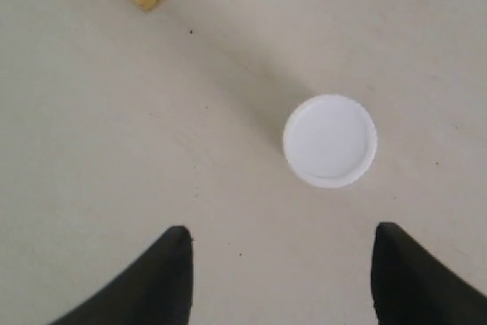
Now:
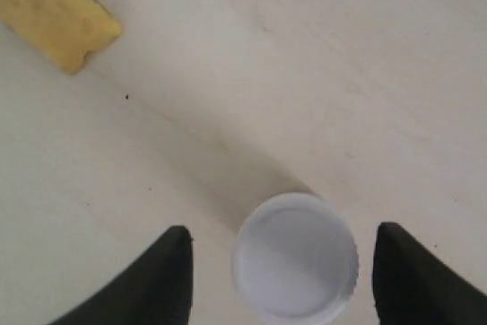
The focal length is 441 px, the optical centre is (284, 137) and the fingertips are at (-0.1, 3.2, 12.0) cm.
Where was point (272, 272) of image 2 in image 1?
[311, 147]
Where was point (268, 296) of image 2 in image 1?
[308, 163]
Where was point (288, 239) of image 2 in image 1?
[324, 125]
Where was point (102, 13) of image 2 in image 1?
out of view
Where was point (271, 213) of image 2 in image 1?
[309, 109]
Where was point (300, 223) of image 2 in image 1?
[333, 114]
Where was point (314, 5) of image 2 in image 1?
out of view
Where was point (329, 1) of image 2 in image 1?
out of view
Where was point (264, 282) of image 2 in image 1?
[305, 154]
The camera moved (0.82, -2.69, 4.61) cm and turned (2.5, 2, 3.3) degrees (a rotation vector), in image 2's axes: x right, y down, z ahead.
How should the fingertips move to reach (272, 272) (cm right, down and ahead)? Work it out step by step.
Match in image 1: (311, 147)
Lens distortion: small
With the camera's turn undone = (311, 147) rotated by (-2.5, -2, -3.3) degrees = (297, 165)
Disparity in y = 165 − 272 = -107 px
Pixels from centre = 165 − 137 = 28 px
Depth = (focal length × move down − pixels from centre × move ahead) / disparity = (441 × (-2.69) − 28 × 4.61) / (-107) = (-1186.29 − 129.08) / (-107) = -1315.37 / (-107) = 12.3 cm
Right of the camera = (x − centre x) × depth / focal length = (272 − 284) × 12.3 / 441 = -0.3 cm
Down from the camera = (y − centre y) × depth / focal length = (272 − 137) × 12.3 / 441 = 3.8 cm
From the fingertips = (right, down, depth) − fingertips = (-0.3, 3.8, 12.3) − (-0.1, 3.2, 12.0) = (-0.2, 0.6, 0.3) cm
Between the fingers? yes
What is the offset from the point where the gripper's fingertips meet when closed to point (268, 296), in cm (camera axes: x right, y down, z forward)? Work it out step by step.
Match in image 1: (308, 163)
Lens distortion: small
With the camera's turn undone = (308, 163) rotated by (-2.5, -2, -3.3) degrees = (295, 181)
Disparity in y = 181 − 296 = -115 px
Pixels from centre = 181 − 137 = 44 px
Depth = (focal length × move down − pixels from centre × move ahead) / disparity = (441 × (-2.69) − 44 × 4.61) / (-115) = (-1186.29 − 202.84) / (-115) = -1389.13 / (-115) = 12.1 cm
Right of the camera = (x − centre x) × depth / focal length = (268 − 284) × 12.1 / 441 = -0.4 cm
Down from the camera = (y − centre y) × depth / focal length = (296 − 137) × 12.1 / 441 = 4.4 cm
From the fingertips = (right, down, depth) − fingertips = (-0.4, 4.4, 12.1) − (-0.1, 3.2, 12.0) = (-0.3, 1.2, 0.1) cm
Between the fingers? maybe
